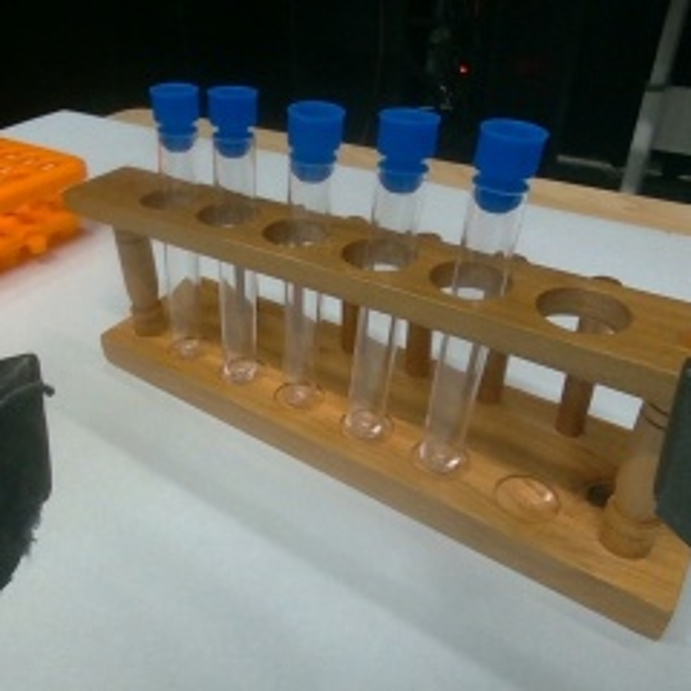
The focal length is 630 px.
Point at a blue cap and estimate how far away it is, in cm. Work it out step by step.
Pixel: (407, 125)
Endpoints: (379, 147), (433, 153)
Span in pixels = √((433 − 379)² + (153 − 147)²) = 54 px
Actual span ≈ 1.5 cm
Depth = focal length × actual span / span in pixels = 630 × 1.5 / 54 = 17.5 cm
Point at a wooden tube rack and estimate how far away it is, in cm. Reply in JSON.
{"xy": [545, 505], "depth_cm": 19.7}
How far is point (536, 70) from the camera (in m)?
1.65
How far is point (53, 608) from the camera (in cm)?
19.4
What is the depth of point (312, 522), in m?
0.21
